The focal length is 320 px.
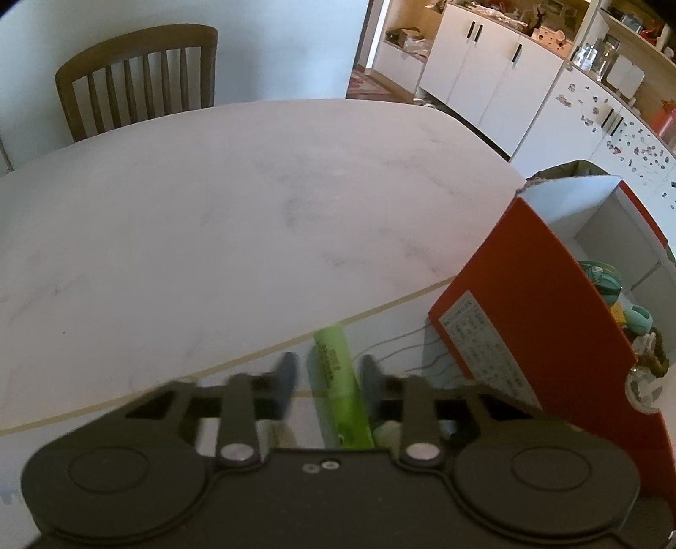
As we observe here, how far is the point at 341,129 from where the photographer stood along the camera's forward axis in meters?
0.320

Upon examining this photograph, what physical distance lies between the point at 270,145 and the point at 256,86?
0.859 meters

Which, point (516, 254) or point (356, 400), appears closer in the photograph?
point (516, 254)

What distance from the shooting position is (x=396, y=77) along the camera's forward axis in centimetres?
223.6

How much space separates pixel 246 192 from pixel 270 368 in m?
0.144

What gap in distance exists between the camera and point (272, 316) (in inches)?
7.34

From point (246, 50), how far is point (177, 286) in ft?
3.186

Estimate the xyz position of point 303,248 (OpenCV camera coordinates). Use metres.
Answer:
(-0.020, -0.027, 0.218)

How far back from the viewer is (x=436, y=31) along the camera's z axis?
1.773 metres

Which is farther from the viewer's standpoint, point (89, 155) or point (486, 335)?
point (89, 155)

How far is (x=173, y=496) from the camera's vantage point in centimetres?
4.2

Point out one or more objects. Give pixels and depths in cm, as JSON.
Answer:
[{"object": "green tube", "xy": [338, 384], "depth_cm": 15.6}, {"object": "red box", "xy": [528, 304], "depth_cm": 13.0}]

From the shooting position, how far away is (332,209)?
24.5 cm

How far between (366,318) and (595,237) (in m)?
0.319

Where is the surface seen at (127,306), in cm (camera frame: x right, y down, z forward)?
(-12.9, 1.2, 16.9)

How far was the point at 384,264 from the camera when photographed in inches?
8.84

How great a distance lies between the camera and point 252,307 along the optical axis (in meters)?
0.187

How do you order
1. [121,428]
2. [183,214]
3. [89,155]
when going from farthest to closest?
[89,155] → [183,214] → [121,428]
